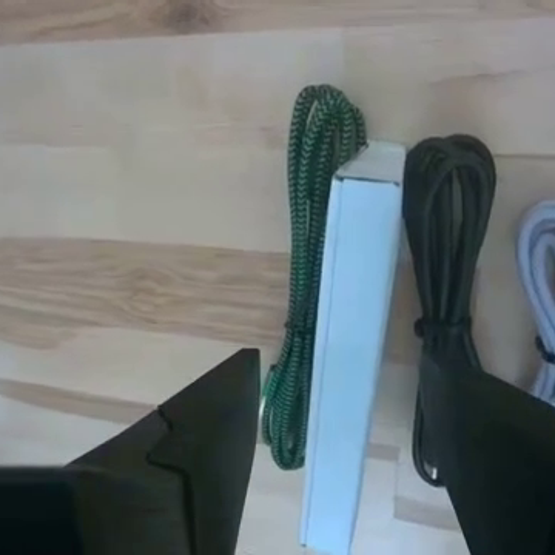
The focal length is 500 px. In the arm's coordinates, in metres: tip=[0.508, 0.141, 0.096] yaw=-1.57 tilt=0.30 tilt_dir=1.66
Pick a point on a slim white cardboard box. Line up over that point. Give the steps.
Slim white cardboard box: pixel (366, 184)
Spot straight below the gripper: (361, 325)
Error right in the picture ≈ -0.001 m
Error up in the picture ≈ 0.036 m
Picture right, in the arm's axes = (cos(yaw), sin(yaw)) = (cos(-1.57), sin(-1.57)) = (0.001, -1.000)
Picture up, in the arm's axes = (-sin(yaw), cos(yaw)) = (1.000, 0.001)
Move = error right × picture right + error up × picture up = -0.001 × (0.001, -1.000) + 0.036 × (1.000, 0.001) = (0.036, 0.001) m
Target = tip + move = (0.508, 0.141) + (0.036, 0.001) = (0.544, 0.142) m
Distance to move = √(0.036² + 0.001²) = 0.036 m
Lined up before the move (within 0.02 m)? 0.036 ≥ 0.02, so no
